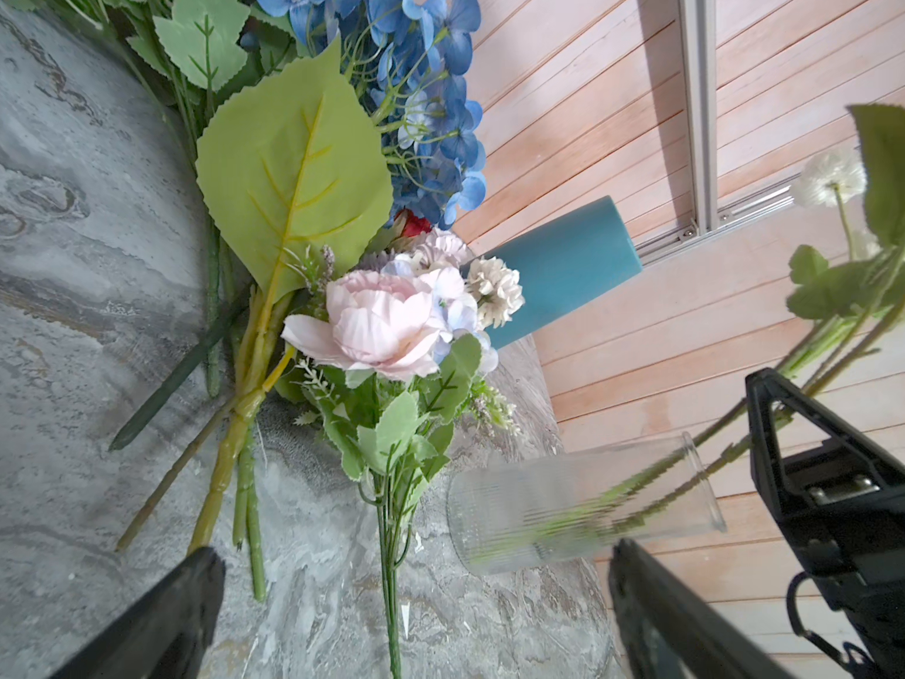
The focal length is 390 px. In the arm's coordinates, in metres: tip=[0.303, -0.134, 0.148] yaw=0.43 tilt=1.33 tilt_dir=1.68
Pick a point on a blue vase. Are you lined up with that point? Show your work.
Blue vase: at (574, 257)
Spot straight below the gripper: (141, 622)
Error right in the image: about 0.180 m
Error up in the image: about 0.251 m
Image right, in the arm's axes = (cos(yaw), sin(yaw)) = (cos(0.43), sin(0.43)) = (0.909, 0.417)
Image up, in the arm's axes = (-sin(yaw), cos(yaw)) = (-0.417, 0.909)
Move = error right * image right + error up * image up = 0.180 * (0.909, 0.417) + 0.251 * (-0.417, 0.909) = (0.059, 0.303) m
Target = tip + move = (0.303, -0.134) + (0.059, 0.303) = (0.362, 0.169) m
Length of the move = sqrt(0.059^2 + 0.303^2) = 0.309 m
Lined up (within 0.02 m)? 0.309 >= 0.02, so no
